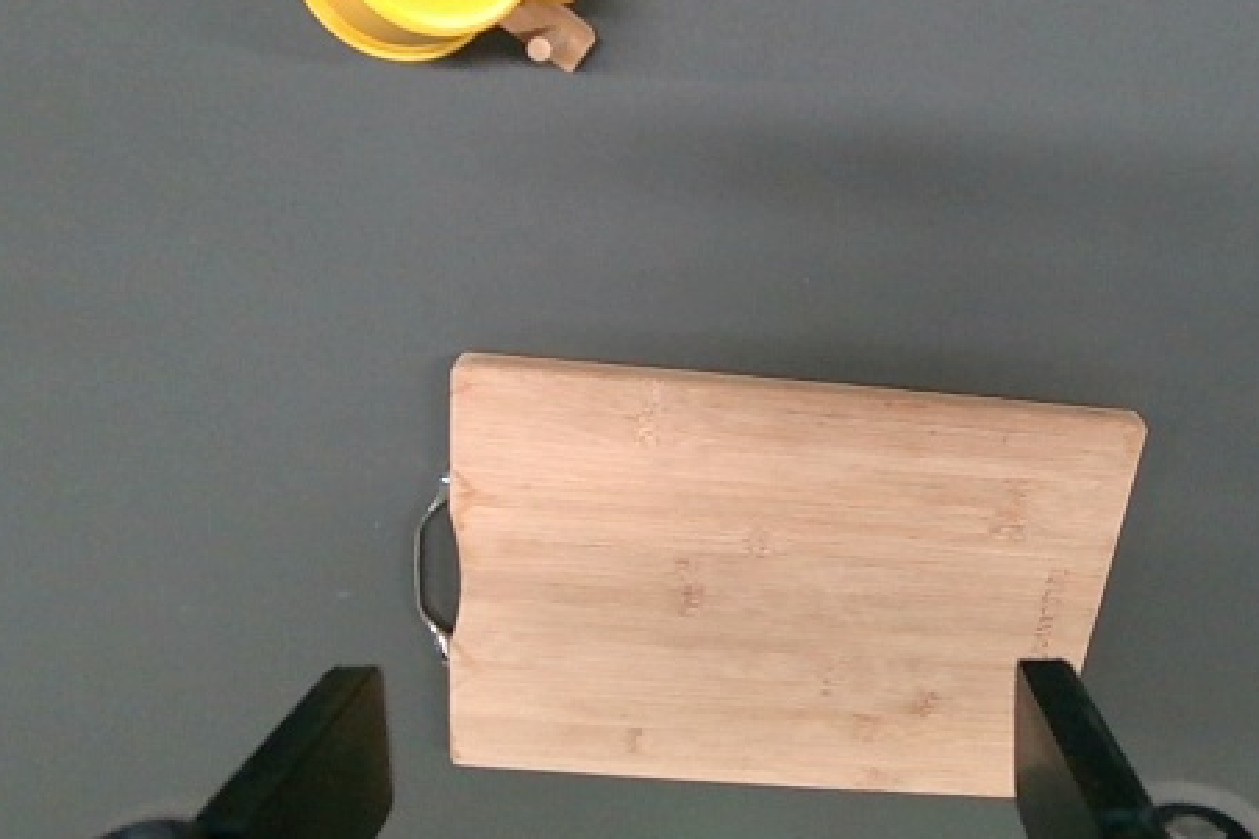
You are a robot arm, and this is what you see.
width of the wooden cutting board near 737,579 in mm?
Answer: 325
